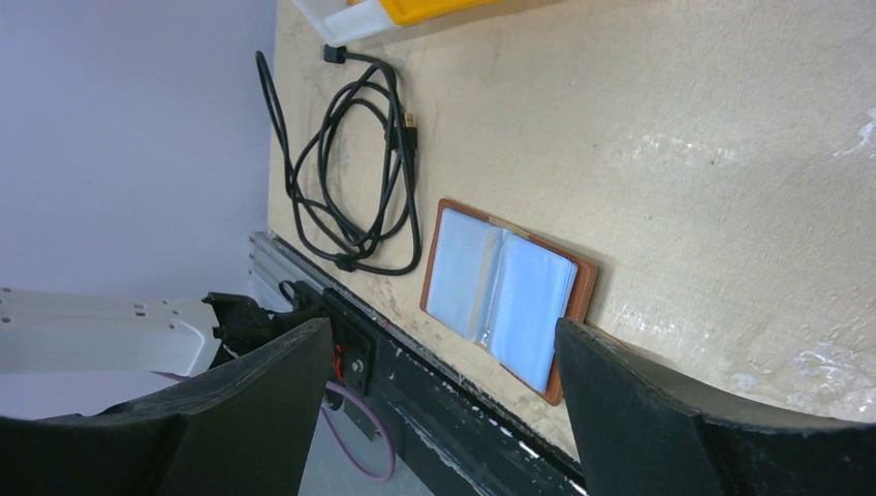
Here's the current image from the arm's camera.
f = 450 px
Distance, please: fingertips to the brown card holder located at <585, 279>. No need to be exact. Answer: 15 cm.
